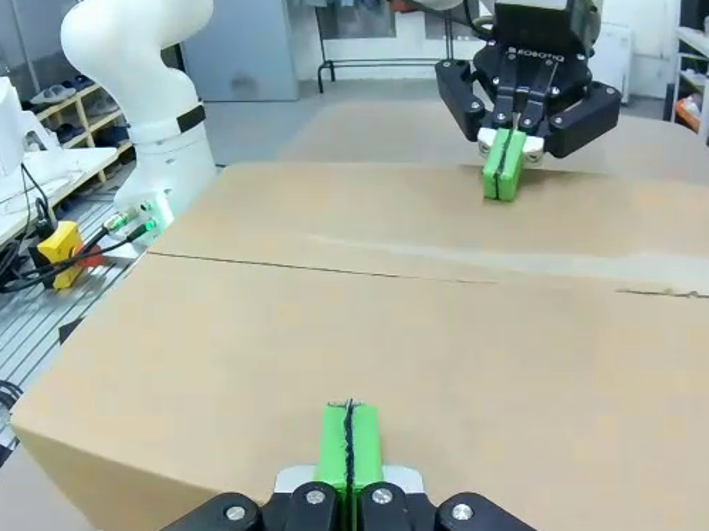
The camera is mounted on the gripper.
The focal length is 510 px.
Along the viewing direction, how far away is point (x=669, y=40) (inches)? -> 122.1
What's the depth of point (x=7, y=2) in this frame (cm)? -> 220.3
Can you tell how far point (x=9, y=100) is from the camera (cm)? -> 75.6
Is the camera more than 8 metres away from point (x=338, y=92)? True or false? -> False.
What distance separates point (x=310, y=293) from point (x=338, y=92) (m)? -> 3.787
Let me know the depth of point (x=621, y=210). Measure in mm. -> 263
